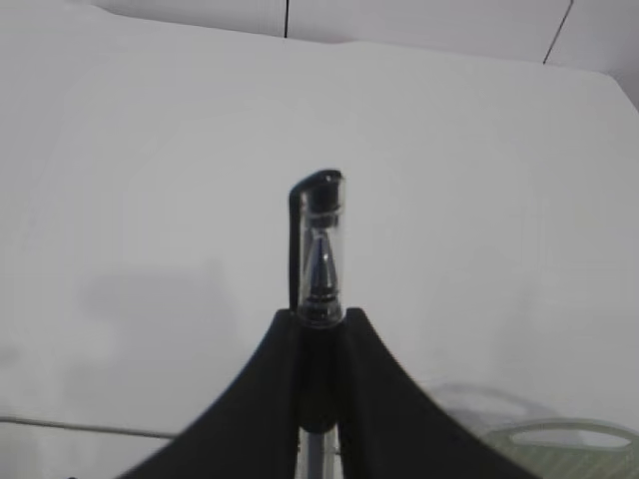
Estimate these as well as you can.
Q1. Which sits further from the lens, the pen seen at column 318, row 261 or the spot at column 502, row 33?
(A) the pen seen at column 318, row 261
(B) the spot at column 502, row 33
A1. (B) the spot at column 502, row 33

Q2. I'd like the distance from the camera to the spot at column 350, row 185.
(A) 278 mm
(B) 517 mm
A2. (B) 517 mm

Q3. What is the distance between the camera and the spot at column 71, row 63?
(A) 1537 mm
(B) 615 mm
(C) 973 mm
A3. (B) 615 mm

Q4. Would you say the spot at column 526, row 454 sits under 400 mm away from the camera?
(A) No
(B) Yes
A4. (B) Yes

